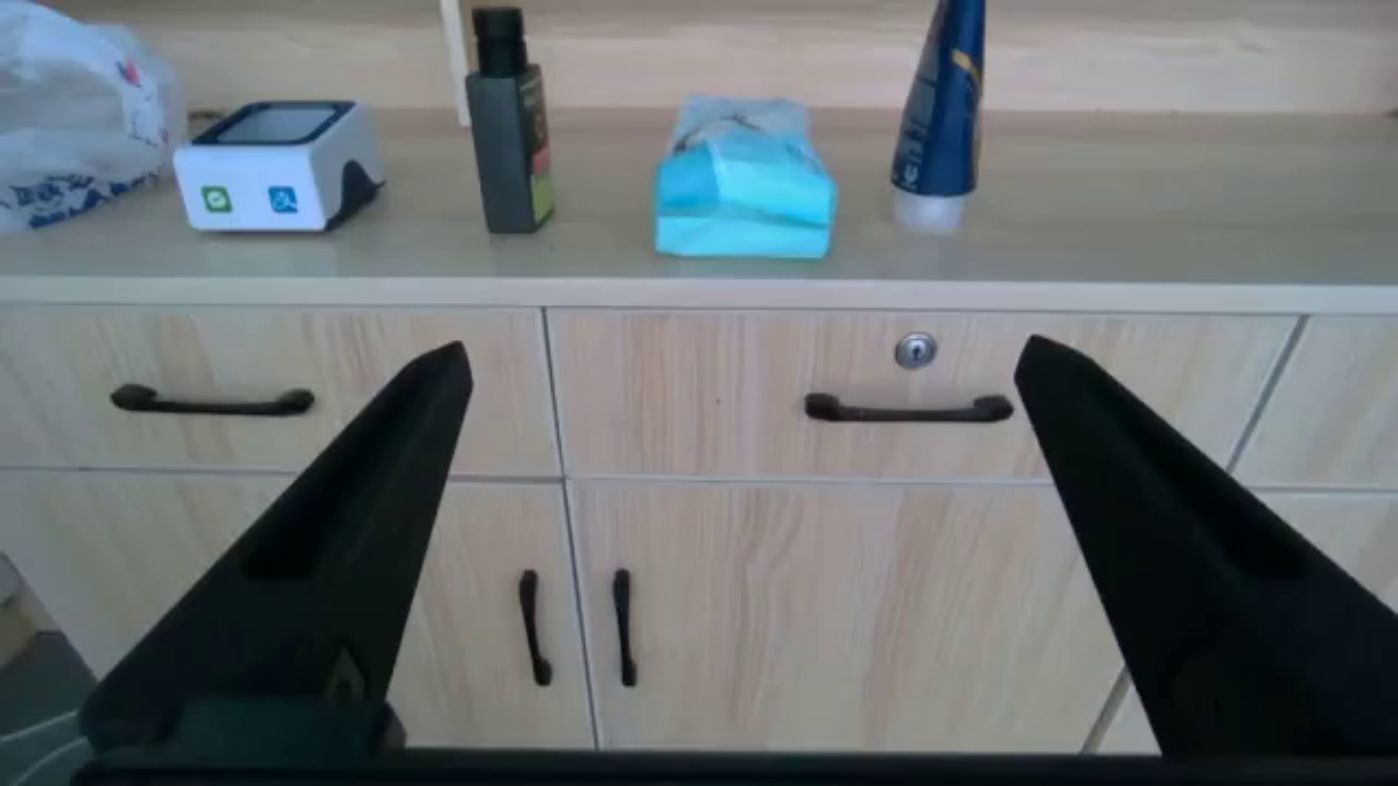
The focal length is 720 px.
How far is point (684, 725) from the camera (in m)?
0.575
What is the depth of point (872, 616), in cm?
51.2
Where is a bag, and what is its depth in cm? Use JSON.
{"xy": [66, 143], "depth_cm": 51.3}
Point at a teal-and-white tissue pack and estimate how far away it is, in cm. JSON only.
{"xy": [745, 186], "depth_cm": 39.6}
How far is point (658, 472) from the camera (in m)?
0.448
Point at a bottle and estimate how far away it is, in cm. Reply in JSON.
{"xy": [507, 84], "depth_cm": 42.4}
